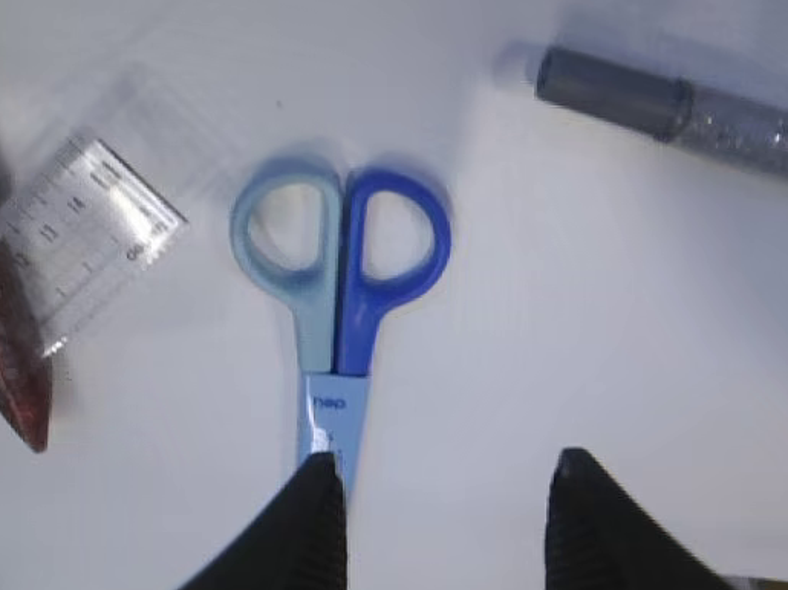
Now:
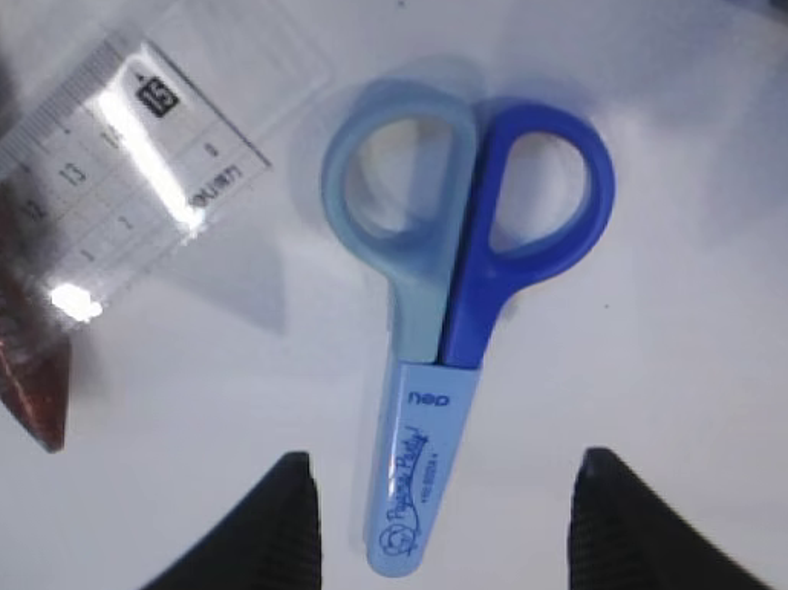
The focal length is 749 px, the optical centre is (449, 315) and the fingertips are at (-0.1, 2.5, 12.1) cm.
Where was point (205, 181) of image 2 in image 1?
[142, 234]
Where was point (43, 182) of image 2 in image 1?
[28, 240]
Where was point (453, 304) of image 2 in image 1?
[340, 325]
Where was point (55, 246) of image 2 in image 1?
[37, 287]
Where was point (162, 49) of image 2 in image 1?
[108, 144]
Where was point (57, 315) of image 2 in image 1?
[40, 340]
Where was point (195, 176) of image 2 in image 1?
[134, 231]
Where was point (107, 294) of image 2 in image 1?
[77, 322]
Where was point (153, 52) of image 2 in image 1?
[102, 146]
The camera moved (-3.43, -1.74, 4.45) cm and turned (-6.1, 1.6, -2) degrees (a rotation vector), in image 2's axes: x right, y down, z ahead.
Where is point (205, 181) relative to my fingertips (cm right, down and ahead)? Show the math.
Match in image 1: (142, 234)
Lens distortion: small
With the camera's turn undone = (142, 234) rotated by (6.1, -1.6, 2) degrees = (116, 139)
Parallax in x = 116 - 205 = -89 px
Pixels from centre = 116 - 449 = -333 px
Depth = (focal length * move right - pixels from centre * move ahead) / parallax = (749 * (-3.43) - (-333) * 4.45) / (-89) = (-2569.07 - (-1481.85)) / (-89) = -1087.22 / (-89) = 12.2 cm
Right of the camera = (x - centre x) * depth / focal length = (205 - 449) * 12.2 / 749 = -4.0 cm
Down from the camera = (y - centre y) * depth / focal length = (181 - 315) * 12.2 / 749 = -2.2 cm
Offset = (right, down, depth) - fingertips = (-4.0, -2.2, 12.2) - (-0.1, 2.5, 12.1) = (-3.9, -4.7, 0.1) cm
Would the fingertips close on that exact spot? no
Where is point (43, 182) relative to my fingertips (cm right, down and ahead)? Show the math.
Match in image 1: (28, 240)
Lens distortion: small
With the camera's turn undone = (28, 240) rotated by (6.1, -1.6, 2) degrees = (-3, 141)
Parallax in x = -3 - 43 = -46 px
Pixels from centre = -3 - 449 = -452 px
Depth = (focal length * move right - pixels from centre * move ahead) / parallax = (749 * (-3.43) - (-452) * 4.45) / (-46) = (-2569.07 - (-2011.4)) / (-46) = -557.67 / (-46) = 12.1 cm
Right of the camera = (x - centre x) * depth / focal length = (43 - 449) * 12.1 / 749 = -6.6 cm
Down from the camera = (y - centre y) * depth / focal length = (182 - 315) * 12.1 / 749 = -2.1 cm
Offset = (right, down, depth) - fingertips = (-6.6, -2.1, 12.1) - (-0.1, 2.5, 12.1) = (-6.5, -4.6, 0.0) cm
Would the fingertips close on that exact spot? no
